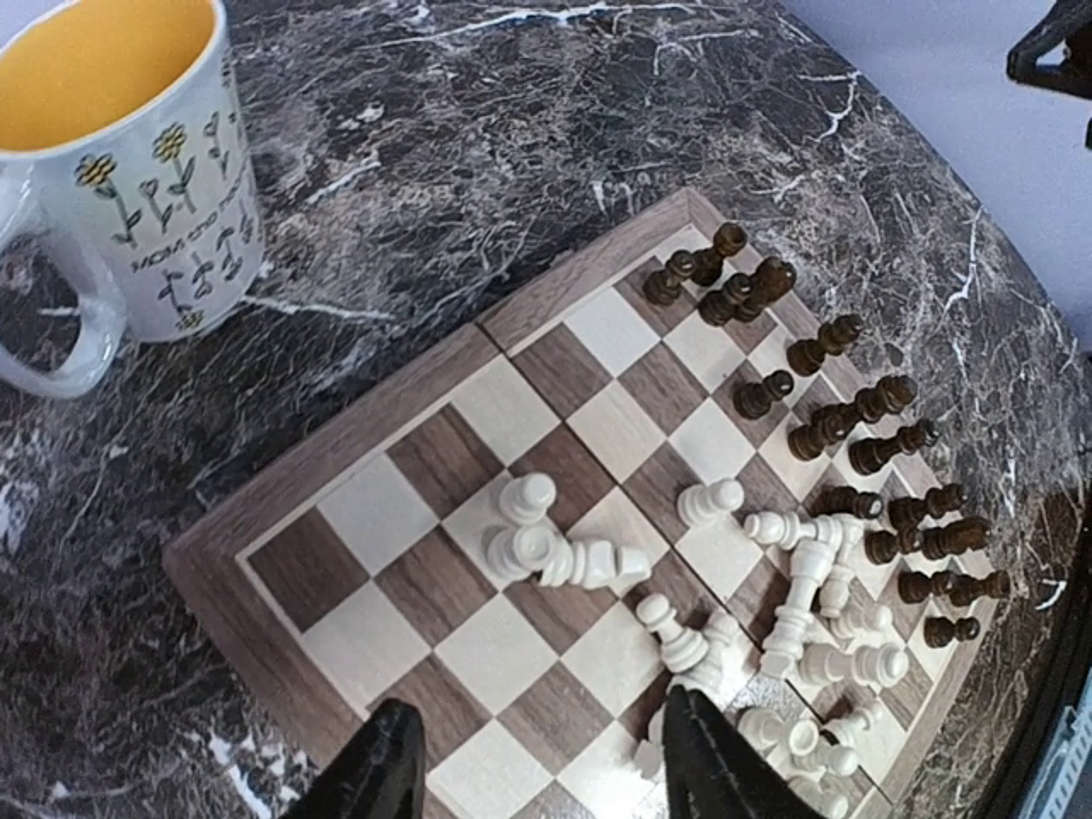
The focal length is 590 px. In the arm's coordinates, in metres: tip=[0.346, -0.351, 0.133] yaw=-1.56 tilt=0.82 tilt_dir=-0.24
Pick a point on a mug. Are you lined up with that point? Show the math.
Mug: pixel (127, 174)
Going straight down, the gripper lands at: (469, 680)
Gap right in the image ≈ -0.110 m
Gap up in the image ≈ 0.122 m
Image right, in the arm's axes = (cos(yaw), sin(yaw)) = (cos(-1.56), sin(-1.56)) = (0.011, -1.000)
Image up, in the arm's axes = (-sin(yaw), cos(yaw)) = (1.000, 0.011)
Move = gap right × image right + gap up × image up = -0.110 × (0.011, -1.000) + 0.122 × (1.000, 0.011) = (0.121, 0.111) m
Goal = tip + move = (0.346, -0.351) + (0.121, 0.111) = (0.467, -0.240) m
Distance to move = √(0.121² + 0.111²) = 0.164 m
Lined up (within 0.02 m)? 0.164 ≥ 0.02, so no
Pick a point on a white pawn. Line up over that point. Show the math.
White pawn: pixel (703, 504)
Going straight down, the gripper lands at: (469, 680)
Gap right in the image ≈ 0.081 m
Gap up in the image ≈ 0.058 m
Image right, in the arm's axes = (cos(yaw), sin(yaw)) = (cos(-1.56), sin(-1.56)) = (0.011, -1.000)
Image up, in the arm's axes = (-sin(yaw), cos(yaw)) = (1.000, 0.011)
Move = gap right × image right + gap up × image up = 0.081 × (0.011, -1.000) + 0.058 × (1.000, 0.011) = (0.059, -0.080) m
Goal = tip + move = (0.346, -0.351) + (0.059, -0.080) = (0.405, -0.431) m
Distance to move = √(0.059² + (-0.080)²) = 0.099 m
Already lined up (within 0.02 m)? 0.099 ≥ 0.02, so no
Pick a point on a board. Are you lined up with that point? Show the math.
Board: pixel (338, 580)
Going straight down, the gripper lands at: (469, 680)
Gap right in the image ≈ -0.043 m
Gap up in the image ≈ 0.030 m
Image right, in the arm's axes = (cos(yaw), sin(yaw)) = (cos(-1.56), sin(-1.56)) = (0.011, -1.000)
Image up, in the arm's axes = (-sin(yaw), cos(yaw)) = (1.000, 0.011)
Move = gap right × image right + gap up × image up = -0.043 × (0.011, -1.000) + 0.030 × (1.000, 0.011) = (0.030, 0.043) m
Goal = tip + move = (0.346, -0.351) + (0.030, 0.043) = (0.376, -0.308) m
Distance to move = √(0.030² + 0.043²) = 0.052 m
Lined up (within 0.02 m)? 0.052 ≥ 0.02, so no
